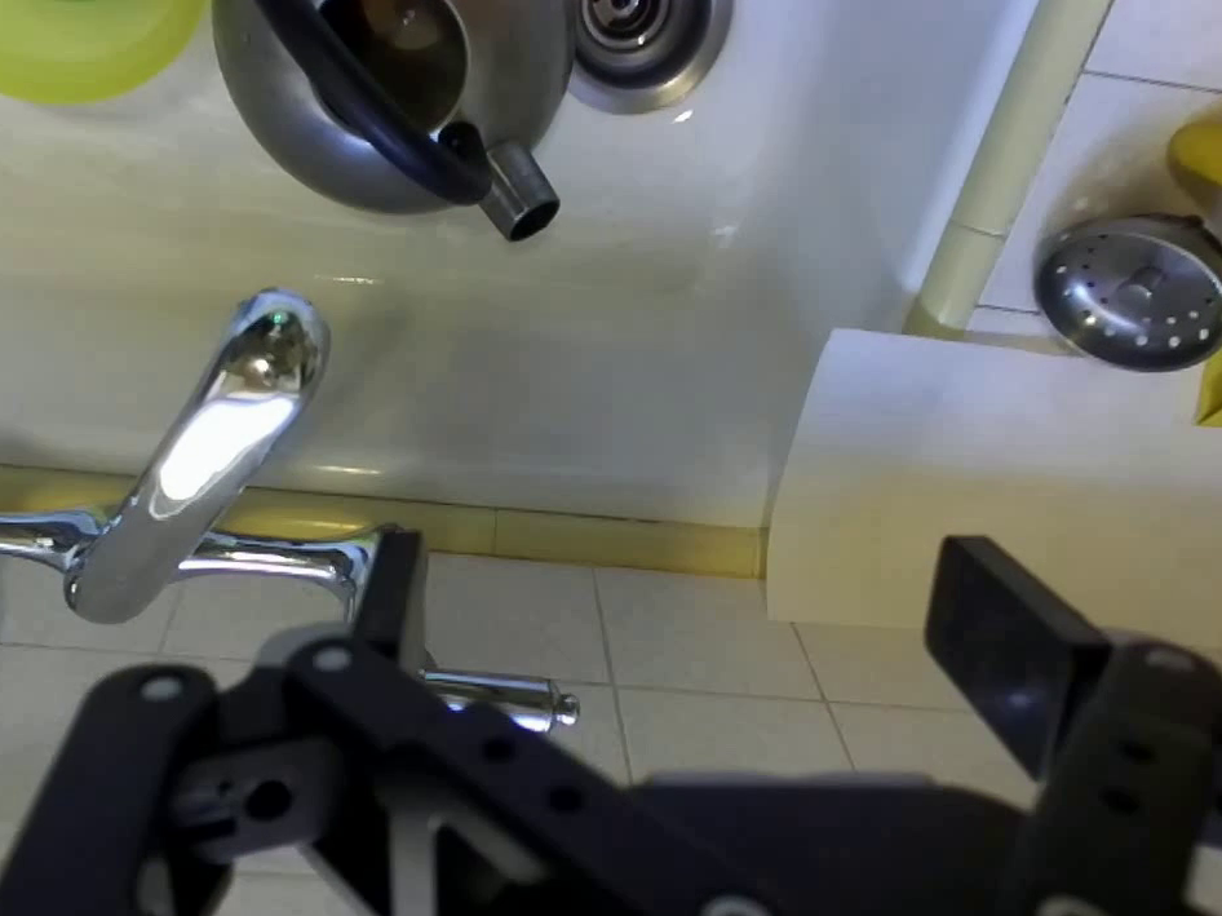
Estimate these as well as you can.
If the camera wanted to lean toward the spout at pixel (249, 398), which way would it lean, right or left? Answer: Left
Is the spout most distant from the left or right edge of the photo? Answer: Right
